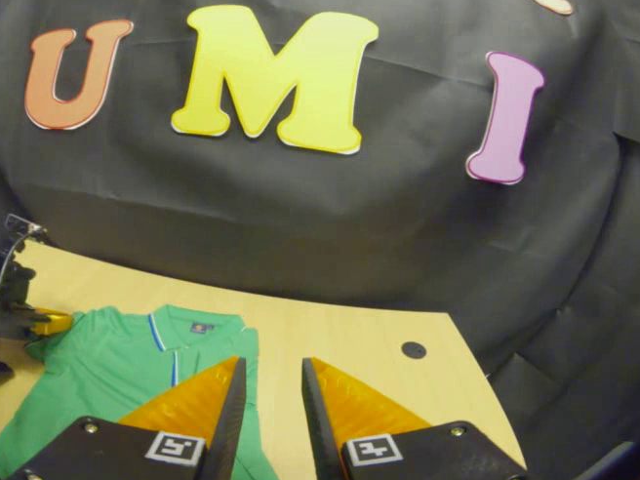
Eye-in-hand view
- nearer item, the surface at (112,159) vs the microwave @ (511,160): Not in view
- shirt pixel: (108,372)
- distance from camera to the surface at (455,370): 508 mm
